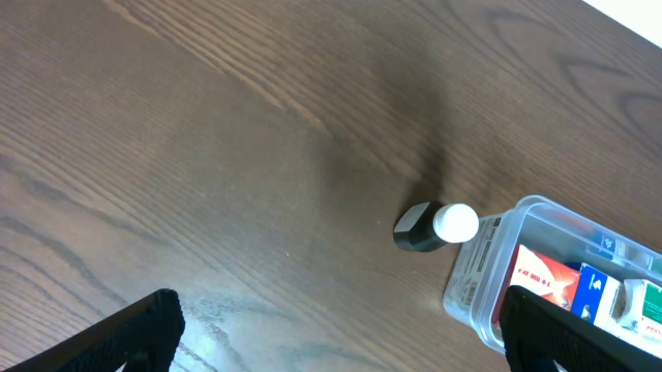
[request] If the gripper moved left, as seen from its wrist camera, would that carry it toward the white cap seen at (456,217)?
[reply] no
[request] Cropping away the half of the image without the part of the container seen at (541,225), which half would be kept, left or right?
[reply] right
